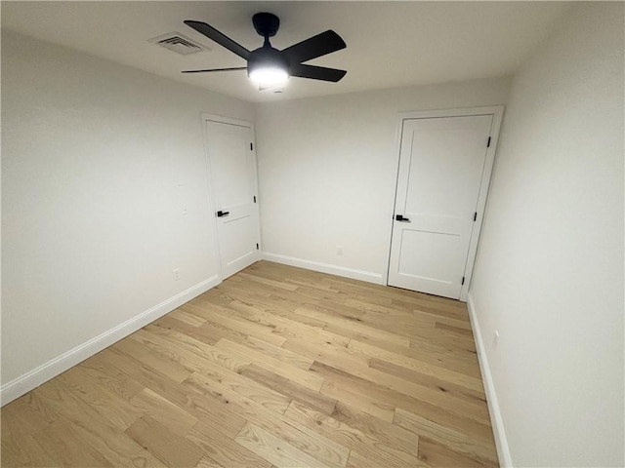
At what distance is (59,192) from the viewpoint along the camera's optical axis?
1.77 meters

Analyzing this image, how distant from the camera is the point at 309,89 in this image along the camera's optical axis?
2.70 m

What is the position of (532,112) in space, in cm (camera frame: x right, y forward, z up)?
(141, 160, 78)

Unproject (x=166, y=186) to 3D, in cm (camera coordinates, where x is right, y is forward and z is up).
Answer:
(-145, 248, 47)

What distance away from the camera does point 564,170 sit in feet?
3.65

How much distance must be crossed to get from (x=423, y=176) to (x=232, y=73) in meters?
2.13

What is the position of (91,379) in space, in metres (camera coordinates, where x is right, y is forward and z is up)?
(-1.64, 1.85, -1.08)

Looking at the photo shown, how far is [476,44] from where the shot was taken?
164 cm

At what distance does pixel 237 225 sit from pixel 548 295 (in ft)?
10.4

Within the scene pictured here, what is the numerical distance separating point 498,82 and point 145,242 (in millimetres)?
3604

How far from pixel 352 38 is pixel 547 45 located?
1.18 m

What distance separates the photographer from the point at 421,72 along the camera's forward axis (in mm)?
2168

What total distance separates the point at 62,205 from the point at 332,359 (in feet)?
7.67

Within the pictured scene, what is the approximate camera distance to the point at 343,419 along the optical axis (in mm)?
1567

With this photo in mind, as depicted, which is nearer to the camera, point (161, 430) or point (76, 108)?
point (161, 430)

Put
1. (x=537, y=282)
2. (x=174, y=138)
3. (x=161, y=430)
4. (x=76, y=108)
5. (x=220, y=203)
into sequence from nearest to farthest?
1. (x=537, y=282)
2. (x=161, y=430)
3. (x=76, y=108)
4. (x=174, y=138)
5. (x=220, y=203)

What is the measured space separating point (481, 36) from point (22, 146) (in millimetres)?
2957

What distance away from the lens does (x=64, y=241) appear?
184 centimetres

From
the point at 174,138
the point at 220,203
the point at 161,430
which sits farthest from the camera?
the point at 220,203

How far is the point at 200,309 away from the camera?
2719 mm

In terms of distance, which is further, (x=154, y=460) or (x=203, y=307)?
(x=203, y=307)

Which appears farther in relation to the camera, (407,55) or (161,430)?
(407,55)

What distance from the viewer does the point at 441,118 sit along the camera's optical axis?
2527mm
